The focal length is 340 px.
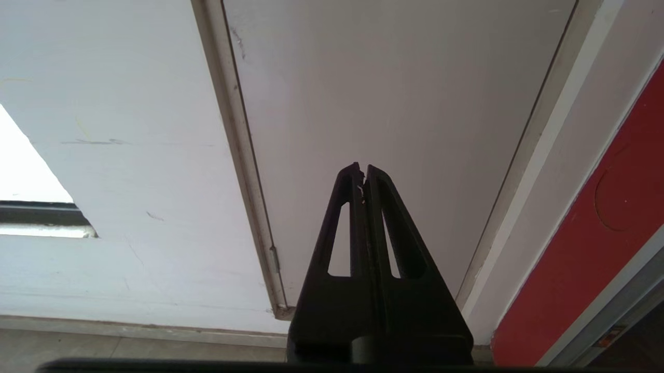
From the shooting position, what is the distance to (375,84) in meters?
0.564

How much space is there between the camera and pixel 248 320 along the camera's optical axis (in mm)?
1074

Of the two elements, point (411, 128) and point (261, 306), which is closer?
point (411, 128)

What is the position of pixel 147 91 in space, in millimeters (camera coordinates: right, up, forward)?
(-318, 169, 574)

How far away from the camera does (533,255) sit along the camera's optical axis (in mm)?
754

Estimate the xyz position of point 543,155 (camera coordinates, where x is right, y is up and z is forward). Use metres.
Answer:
(0.376, 0.063, 0.599)

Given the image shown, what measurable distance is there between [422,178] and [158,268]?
738mm

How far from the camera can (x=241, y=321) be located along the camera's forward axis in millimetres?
1082

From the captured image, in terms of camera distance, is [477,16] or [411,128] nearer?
[477,16]

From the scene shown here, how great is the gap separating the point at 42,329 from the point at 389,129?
1432 mm

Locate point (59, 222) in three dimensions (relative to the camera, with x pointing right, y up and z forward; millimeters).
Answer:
(-720, -86, 882)

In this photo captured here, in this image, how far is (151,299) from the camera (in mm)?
1034

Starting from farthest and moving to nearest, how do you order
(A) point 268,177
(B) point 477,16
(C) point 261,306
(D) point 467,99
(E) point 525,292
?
(C) point 261,306, (E) point 525,292, (A) point 268,177, (D) point 467,99, (B) point 477,16

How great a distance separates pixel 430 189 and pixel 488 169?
0.117 meters

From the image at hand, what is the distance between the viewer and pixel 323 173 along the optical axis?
2.287 feet

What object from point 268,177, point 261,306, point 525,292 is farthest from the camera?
point 261,306

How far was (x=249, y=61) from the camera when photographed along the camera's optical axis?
556mm

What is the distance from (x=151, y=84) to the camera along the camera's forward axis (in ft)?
1.850

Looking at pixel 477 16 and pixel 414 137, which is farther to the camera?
pixel 414 137

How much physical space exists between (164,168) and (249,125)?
0.205m

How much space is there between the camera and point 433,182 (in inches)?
27.10

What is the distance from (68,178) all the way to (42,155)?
63mm

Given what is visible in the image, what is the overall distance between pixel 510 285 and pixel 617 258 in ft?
1.074
